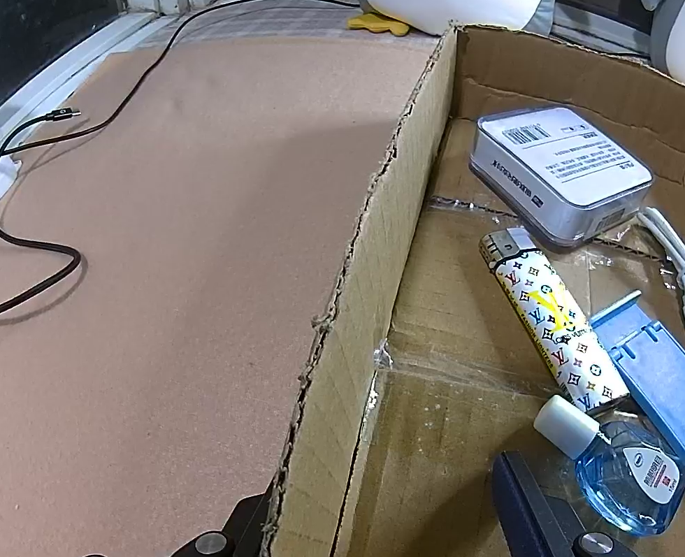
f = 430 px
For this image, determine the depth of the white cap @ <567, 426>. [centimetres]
10.6 cm
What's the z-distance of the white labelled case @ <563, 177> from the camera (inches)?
6.2 in
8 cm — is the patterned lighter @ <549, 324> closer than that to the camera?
no
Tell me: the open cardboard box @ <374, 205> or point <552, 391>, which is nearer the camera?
the open cardboard box @ <374, 205>
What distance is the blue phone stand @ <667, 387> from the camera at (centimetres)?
11.9 cm
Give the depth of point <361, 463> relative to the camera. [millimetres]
120 mm
